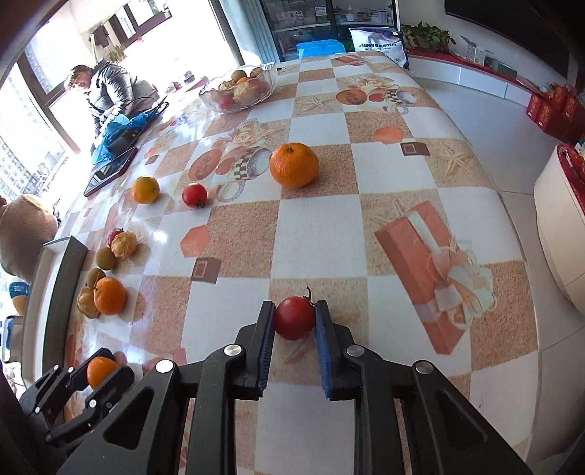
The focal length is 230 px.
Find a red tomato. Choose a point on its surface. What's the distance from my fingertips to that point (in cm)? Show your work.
Where the fingertips would meet: pixel (296, 312), depth ≈ 12.9 cm
Red tomato: pixel (294, 318), depth ≈ 10.9 cm
Ahead = object depth − fingertip depth = 10.9 − 12.9 = -2.0 cm
Right of the fingertips ≈ -0.1 cm
Down from the fingertips ≈ -0.3 cm
Distance = √(ahead² + right² + down²) = √((-2.0)² + (-0.1)² + (-0.3)²) = 2.0 cm
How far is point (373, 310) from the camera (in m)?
0.12
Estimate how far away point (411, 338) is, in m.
0.11
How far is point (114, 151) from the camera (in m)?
0.33
